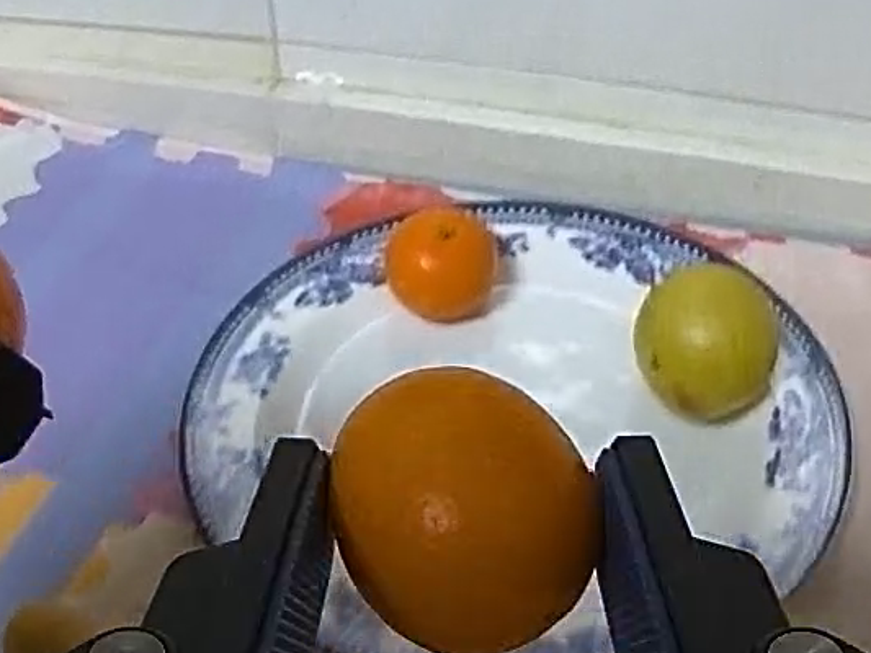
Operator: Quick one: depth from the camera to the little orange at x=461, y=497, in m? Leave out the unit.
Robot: 0.10
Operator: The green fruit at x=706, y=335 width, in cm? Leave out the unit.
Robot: 5
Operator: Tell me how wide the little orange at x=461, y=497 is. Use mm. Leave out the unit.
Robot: 28
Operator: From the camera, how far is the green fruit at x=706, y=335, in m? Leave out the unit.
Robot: 0.31
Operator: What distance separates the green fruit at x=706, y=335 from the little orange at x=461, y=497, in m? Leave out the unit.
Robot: 0.22
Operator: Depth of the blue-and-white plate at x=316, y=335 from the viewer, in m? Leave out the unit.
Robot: 0.36
